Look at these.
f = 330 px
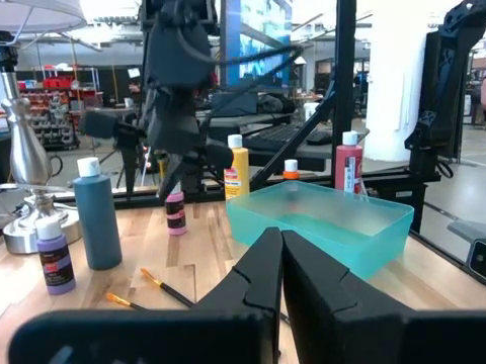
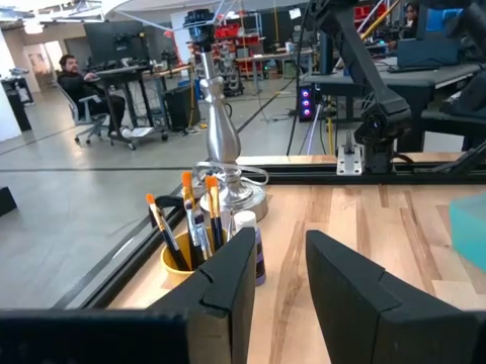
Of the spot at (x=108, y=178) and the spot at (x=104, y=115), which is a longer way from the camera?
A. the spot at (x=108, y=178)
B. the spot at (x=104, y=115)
B
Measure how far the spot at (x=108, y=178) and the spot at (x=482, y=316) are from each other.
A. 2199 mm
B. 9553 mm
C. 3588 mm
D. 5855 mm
C
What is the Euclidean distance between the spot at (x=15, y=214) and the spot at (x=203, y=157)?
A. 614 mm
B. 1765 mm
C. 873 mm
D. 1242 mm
B
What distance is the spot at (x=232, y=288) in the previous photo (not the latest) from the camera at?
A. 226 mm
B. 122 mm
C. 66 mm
C
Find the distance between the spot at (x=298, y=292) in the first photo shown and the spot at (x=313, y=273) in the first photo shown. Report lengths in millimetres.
10 mm
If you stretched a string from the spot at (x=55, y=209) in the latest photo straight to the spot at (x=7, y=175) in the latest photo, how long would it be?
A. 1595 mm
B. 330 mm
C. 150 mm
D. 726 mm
A
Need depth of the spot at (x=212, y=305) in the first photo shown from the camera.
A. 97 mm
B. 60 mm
B
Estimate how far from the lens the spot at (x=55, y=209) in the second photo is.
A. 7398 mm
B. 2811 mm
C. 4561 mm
B
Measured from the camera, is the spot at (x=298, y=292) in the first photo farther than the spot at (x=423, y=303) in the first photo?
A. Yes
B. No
B
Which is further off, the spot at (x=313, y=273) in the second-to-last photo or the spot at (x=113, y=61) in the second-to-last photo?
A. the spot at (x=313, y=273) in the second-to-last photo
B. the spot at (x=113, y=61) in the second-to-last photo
B
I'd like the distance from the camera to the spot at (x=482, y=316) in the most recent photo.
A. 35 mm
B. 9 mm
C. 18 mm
A
